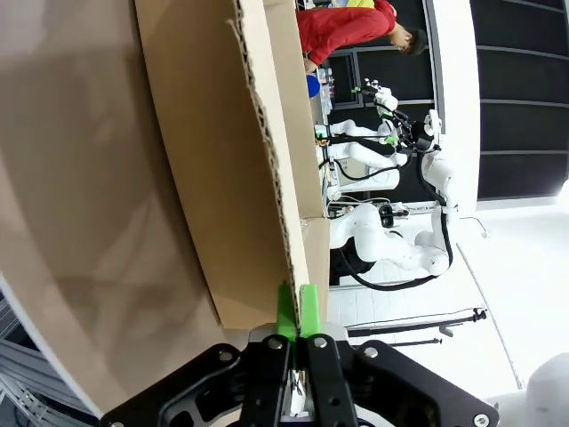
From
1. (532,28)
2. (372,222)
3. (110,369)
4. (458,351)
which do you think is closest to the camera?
(110,369)

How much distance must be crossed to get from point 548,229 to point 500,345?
258.0cm

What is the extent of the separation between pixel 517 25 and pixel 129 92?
18.081 feet

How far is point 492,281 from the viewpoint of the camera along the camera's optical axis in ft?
11.05

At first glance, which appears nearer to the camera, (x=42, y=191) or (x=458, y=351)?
(x=42, y=191)

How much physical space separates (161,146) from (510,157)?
5.65m

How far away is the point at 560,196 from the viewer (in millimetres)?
4207

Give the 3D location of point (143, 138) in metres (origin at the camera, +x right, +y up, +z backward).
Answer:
(-0.102, 0.058, -0.214)

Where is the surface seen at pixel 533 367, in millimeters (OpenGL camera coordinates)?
(2426, -1450, -2198)

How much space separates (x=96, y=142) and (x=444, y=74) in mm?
4982

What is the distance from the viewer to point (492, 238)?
159.90 inches

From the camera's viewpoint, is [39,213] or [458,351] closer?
[39,213]

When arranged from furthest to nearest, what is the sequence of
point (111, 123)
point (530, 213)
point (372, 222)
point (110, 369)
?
point (530, 213)
point (372, 222)
point (111, 123)
point (110, 369)

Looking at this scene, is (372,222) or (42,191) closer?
(42,191)

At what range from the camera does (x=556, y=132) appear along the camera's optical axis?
3851 mm

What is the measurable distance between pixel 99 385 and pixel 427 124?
1.02 metres

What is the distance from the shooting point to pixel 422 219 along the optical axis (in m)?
5.17

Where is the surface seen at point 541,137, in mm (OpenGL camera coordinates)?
(4254, 1337, -3976)

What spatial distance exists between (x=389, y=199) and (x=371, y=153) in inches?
118.60

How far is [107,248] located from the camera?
17.3cm

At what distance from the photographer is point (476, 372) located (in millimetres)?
2430

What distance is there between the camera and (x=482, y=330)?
2.83 m

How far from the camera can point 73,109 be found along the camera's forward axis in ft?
0.48
